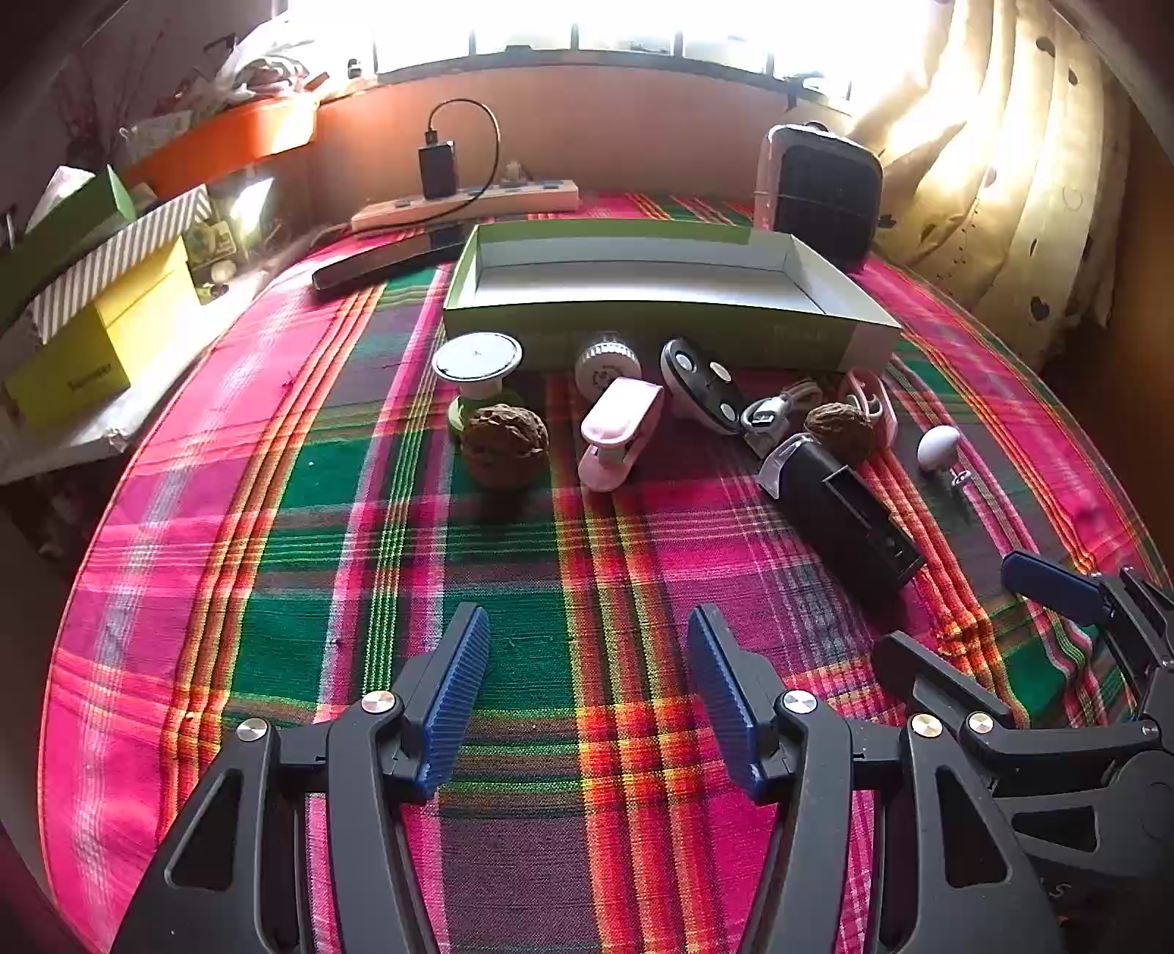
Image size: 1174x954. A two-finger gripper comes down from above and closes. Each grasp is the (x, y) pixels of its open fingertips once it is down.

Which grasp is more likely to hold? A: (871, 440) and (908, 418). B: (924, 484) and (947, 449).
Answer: B

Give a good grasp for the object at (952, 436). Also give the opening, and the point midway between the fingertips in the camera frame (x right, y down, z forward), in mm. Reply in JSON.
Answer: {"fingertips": [[914, 429], [954, 497]], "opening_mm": 44, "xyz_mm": [164, -18, 167]}

